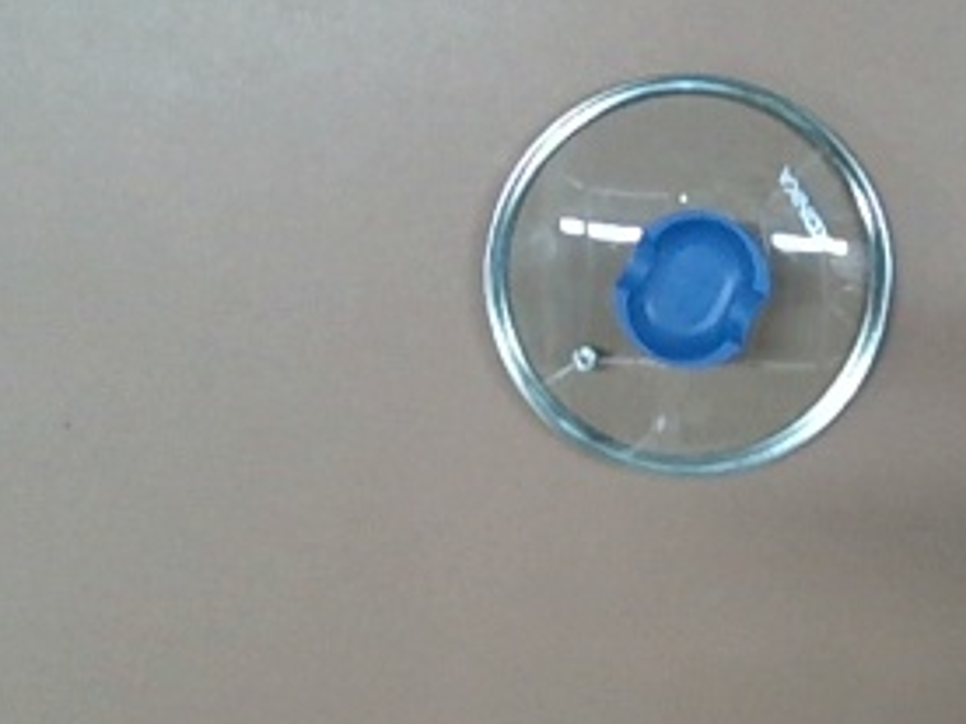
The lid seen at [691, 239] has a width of 17.3 cm.
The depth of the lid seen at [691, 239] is 52.9 cm.
